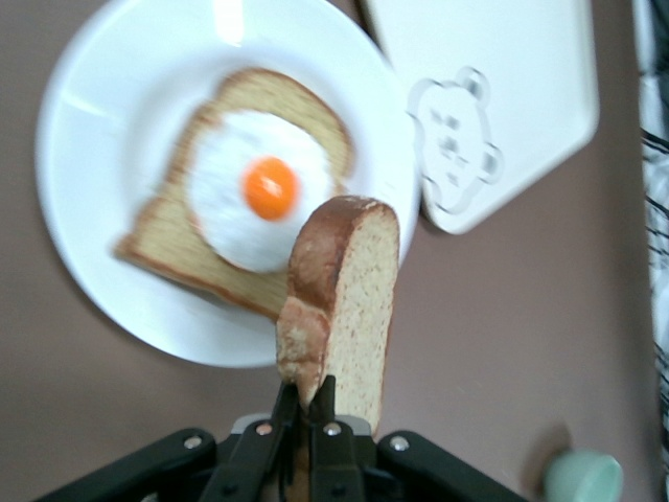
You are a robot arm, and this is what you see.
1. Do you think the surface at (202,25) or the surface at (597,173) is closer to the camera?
Pretty sure it's the surface at (202,25).
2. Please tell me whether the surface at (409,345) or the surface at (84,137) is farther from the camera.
The farther one is the surface at (409,345).
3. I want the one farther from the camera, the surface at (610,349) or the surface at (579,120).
The surface at (610,349) is farther.
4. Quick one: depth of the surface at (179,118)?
22.7 cm, roughly.
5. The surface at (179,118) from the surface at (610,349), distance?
Roughly 66.6 cm.
